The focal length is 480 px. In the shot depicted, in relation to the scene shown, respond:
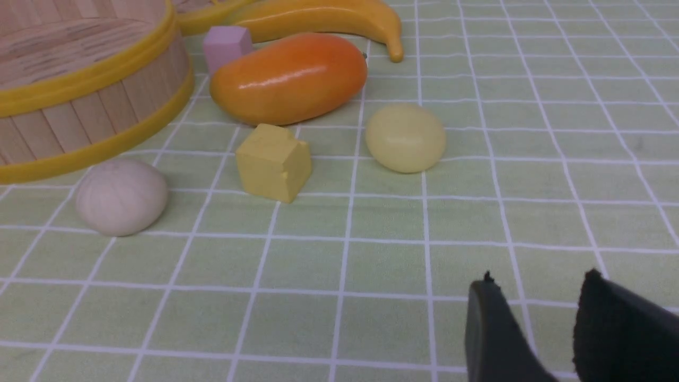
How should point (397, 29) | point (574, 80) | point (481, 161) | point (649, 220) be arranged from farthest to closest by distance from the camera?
point (397, 29)
point (574, 80)
point (481, 161)
point (649, 220)

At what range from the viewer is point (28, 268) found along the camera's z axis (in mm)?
285

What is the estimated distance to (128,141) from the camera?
1.198 feet

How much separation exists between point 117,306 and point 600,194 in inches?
11.76

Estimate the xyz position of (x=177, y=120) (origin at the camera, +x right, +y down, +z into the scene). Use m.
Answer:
(-0.141, -0.065, 0.394)

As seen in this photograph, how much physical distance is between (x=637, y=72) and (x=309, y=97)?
288mm

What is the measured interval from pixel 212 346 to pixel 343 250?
0.295ft

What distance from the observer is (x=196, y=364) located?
0.778 feet

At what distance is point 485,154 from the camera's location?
0.347 meters

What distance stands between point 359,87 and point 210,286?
0.659 ft

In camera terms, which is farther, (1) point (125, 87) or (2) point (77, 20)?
(2) point (77, 20)

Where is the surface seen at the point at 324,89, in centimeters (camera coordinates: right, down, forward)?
(-1.9, -8.2, 36.1)

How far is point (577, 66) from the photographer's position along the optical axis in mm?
432

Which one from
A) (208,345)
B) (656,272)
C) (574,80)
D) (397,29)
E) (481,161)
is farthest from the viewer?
(397,29)

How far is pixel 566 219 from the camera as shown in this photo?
0.977ft

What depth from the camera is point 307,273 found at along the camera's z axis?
27.5cm

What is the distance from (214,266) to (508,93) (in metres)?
0.277

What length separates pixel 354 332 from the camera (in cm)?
24.6

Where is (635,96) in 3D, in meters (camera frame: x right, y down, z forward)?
(0.232, -0.084, 0.393)

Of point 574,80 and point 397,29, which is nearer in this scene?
point 574,80

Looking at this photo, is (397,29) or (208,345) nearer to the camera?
(208,345)

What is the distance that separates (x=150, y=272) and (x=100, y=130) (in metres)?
0.131

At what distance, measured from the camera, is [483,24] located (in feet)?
1.648
